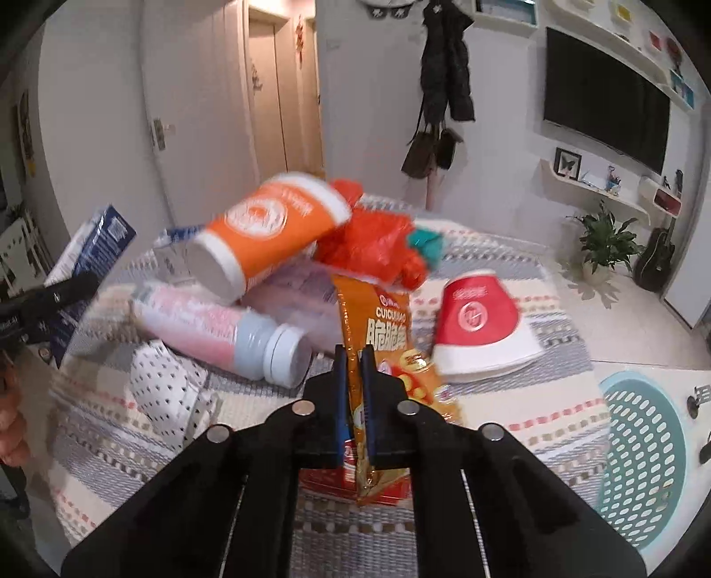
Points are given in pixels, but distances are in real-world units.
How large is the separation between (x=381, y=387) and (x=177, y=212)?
68.77 inches

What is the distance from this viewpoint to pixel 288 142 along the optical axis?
2846 millimetres

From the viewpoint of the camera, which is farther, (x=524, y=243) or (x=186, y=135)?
(x=524, y=243)

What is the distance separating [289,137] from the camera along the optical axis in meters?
2.796

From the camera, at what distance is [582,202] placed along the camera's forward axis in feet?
4.113

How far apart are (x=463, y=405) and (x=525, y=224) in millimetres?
1776

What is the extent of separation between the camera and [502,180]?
4.595 feet

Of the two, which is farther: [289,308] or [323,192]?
[323,192]

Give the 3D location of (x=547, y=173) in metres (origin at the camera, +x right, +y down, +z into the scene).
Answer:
(1.177, -0.708, 1.254)

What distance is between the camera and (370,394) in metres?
0.088

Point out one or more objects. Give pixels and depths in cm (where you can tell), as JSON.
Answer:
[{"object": "flat orange foil snack packet", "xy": [378, 338], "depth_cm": 13.5}, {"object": "crumpled orange plastic bag", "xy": [373, 244], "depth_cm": 21.4}, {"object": "pale teal perforated plastic basket", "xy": [644, 439]}, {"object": "pale grey cap", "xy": [289, 357], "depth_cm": 16.0}, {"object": "squashed red-and-white paper cup", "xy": [480, 333], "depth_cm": 17.6}, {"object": "white polka-dot wrapper", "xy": [169, 391], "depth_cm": 14.2}]

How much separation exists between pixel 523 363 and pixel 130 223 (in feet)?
5.474

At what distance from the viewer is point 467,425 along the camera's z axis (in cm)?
15.2

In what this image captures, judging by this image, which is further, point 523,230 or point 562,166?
point 523,230

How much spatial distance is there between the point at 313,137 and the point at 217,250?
10.908 feet

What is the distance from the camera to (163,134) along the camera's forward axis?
106.8 cm

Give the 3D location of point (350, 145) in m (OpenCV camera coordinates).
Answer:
(-0.027, -0.907, 1.560)

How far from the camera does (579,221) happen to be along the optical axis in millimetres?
1335
